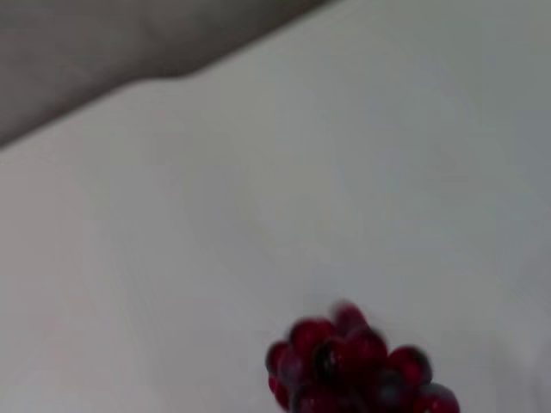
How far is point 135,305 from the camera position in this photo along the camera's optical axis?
35.3 cm

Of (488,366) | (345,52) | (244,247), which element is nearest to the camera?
(488,366)

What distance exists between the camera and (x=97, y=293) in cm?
36.2

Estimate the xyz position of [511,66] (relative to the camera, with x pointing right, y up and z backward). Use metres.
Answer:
(0.182, 0.107, -0.399)

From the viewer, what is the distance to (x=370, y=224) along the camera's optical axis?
1.156 feet

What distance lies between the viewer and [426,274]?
0.331 metres

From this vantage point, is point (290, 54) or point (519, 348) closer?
point (519, 348)

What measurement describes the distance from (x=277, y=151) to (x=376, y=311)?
0.140 m

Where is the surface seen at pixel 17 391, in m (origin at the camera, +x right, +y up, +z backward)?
(-0.161, -0.117, -0.338)

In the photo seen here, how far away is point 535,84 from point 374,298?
20.4 cm

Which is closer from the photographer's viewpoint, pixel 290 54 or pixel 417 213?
pixel 417 213

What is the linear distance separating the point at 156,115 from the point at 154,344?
18.9 cm

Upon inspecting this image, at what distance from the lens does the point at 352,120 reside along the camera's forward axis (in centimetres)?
39.7

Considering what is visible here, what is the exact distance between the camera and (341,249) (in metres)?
0.348

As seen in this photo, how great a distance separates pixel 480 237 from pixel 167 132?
24.5 cm

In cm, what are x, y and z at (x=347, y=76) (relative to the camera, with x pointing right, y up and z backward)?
(6.2, 10.7, -42.2)

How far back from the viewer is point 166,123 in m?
0.425

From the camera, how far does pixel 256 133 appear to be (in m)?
0.405

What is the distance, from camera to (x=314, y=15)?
0.461 m

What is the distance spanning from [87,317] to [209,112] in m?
0.182

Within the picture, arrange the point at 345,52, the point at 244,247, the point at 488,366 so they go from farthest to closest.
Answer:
the point at 345,52
the point at 244,247
the point at 488,366

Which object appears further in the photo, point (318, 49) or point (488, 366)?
point (318, 49)

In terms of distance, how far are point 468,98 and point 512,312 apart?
164mm
